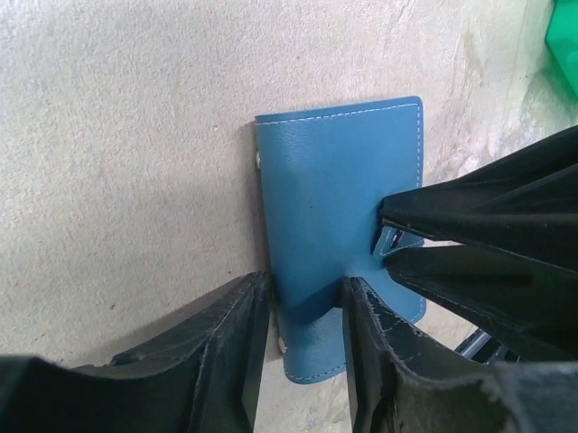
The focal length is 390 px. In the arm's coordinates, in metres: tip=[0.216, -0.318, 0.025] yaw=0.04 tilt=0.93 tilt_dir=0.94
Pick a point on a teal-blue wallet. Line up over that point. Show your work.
Teal-blue wallet: pixel (340, 152)
Going straight down, the gripper lands at: (304, 282)
Error right in the picture ≈ 0.013 m
Error up in the picture ≈ 0.050 m
Picture right, in the arm's axes = (cos(yaw), sin(yaw)) = (cos(0.04), sin(0.04)) = (0.999, 0.040)
Picture up, in the arm's axes = (-sin(yaw), cos(yaw)) = (-0.040, 0.999)
Move = error right × picture right + error up × picture up = 0.013 × (0.999, 0.040) + 0.050 × (-0.040, 0.999) = (0.011, 0.050) m
Target = tip + move = (0.216, -0.318) + (0.011, 0.050) = (0.227, -0.268) m
Distance to move = √(0.011² + 0.050²) = 0.051 m
Lined up already (within 0.02 m)? 0.051 ≥ 0.02, so no
